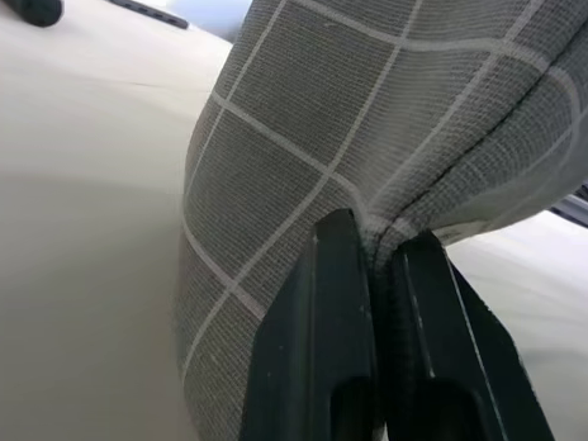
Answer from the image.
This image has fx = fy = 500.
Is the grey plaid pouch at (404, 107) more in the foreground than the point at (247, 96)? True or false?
True
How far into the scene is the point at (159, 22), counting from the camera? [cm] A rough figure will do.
Approximately 56 centimetres
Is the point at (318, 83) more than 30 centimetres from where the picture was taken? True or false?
False
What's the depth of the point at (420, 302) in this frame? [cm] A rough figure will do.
Approximately 7 centimetres
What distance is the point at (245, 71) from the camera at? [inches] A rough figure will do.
Approximately 6 inches
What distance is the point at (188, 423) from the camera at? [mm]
Approximately 109 millimetres
